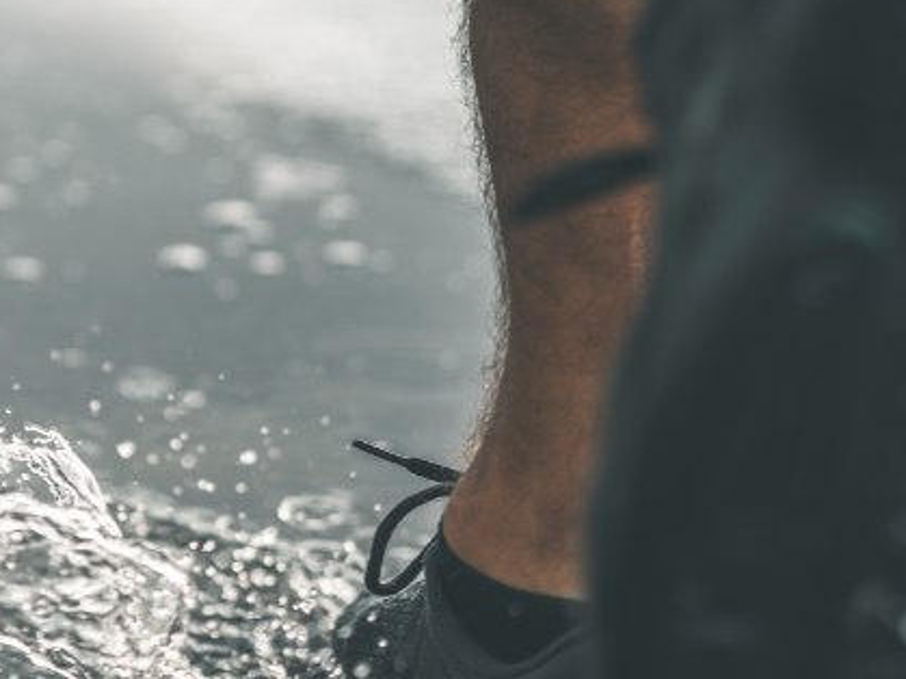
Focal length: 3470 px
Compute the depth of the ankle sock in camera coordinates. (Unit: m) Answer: roughly 1.32 m
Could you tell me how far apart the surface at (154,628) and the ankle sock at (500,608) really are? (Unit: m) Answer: roughly 0.21 m
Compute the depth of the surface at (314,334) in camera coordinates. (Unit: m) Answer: roughly 1.91 m
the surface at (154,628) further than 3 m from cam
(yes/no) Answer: no
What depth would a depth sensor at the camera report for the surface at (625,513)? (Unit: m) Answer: roughly 0.98 m
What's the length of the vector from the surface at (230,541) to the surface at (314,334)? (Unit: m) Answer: roughly 0.36 m
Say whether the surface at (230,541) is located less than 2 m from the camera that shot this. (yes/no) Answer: yes
